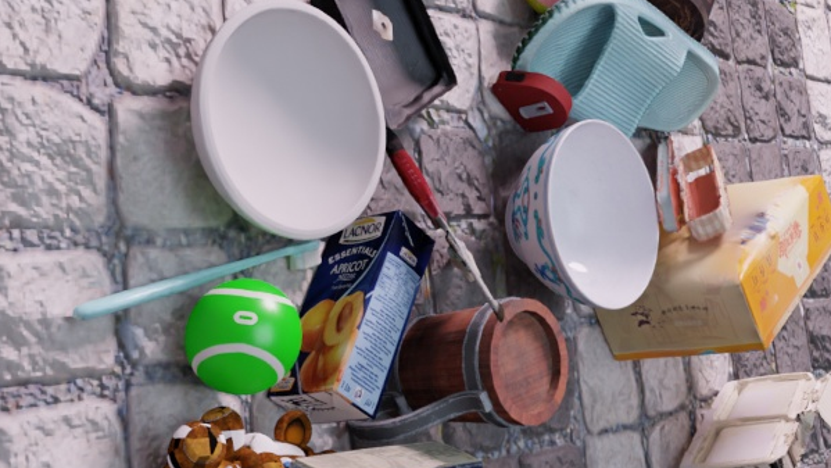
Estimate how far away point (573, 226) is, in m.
0.947
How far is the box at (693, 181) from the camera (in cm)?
109.4
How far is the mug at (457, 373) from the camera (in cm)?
82.0
